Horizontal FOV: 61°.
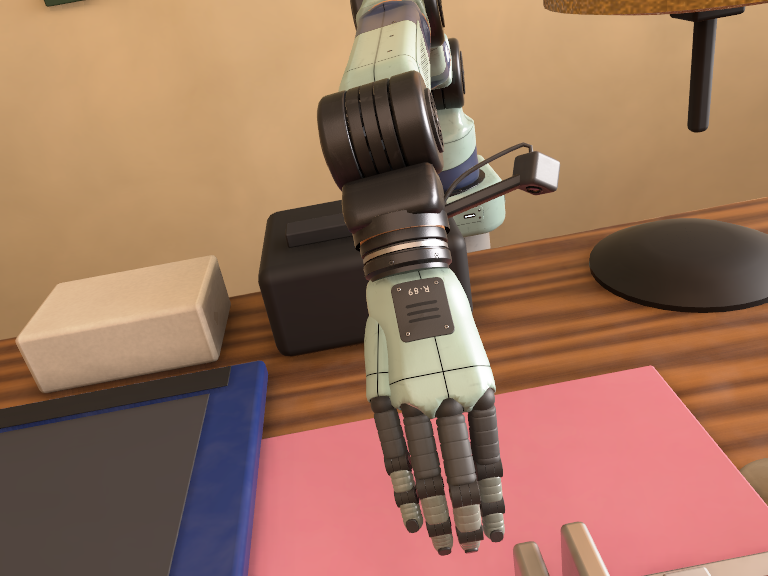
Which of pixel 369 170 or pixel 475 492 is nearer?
pixel 475 492

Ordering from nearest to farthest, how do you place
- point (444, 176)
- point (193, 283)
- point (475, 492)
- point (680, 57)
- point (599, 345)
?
point (475, 492), point (599, 345), point (193, 283), point (444, 176), point (680, 57)

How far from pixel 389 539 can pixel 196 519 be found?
17.6 centimetres

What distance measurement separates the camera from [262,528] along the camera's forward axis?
1.935 feet

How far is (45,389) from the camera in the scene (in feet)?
2.804

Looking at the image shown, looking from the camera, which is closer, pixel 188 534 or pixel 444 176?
pixel 188 534

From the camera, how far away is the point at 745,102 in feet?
5.678

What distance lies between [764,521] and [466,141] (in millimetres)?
780

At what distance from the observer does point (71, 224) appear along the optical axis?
5.577ft

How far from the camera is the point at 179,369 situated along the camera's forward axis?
34.04 inches

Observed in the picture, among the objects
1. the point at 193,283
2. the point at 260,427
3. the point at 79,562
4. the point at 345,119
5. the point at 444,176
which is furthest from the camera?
the point at 444,176

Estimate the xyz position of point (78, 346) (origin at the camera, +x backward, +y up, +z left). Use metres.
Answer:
(-0.830, -0.074, 0.389)

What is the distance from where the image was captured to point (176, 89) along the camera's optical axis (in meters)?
1.572

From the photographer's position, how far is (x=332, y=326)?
820mm

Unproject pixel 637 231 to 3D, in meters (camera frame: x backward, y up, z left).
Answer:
(-0.940, 0.081, -0.365)

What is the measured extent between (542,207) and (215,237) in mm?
899

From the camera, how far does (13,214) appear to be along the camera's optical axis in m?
1.673

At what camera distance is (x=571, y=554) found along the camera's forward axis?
419 millimetres

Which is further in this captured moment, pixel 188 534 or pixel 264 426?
pixel 264 426

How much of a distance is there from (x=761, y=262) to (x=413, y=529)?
2.141 feet

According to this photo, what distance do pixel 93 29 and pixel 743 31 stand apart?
1579 mm

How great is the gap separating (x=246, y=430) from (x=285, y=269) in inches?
7.90

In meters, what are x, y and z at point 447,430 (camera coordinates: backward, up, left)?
(-0.380, -0.083, -0.037)
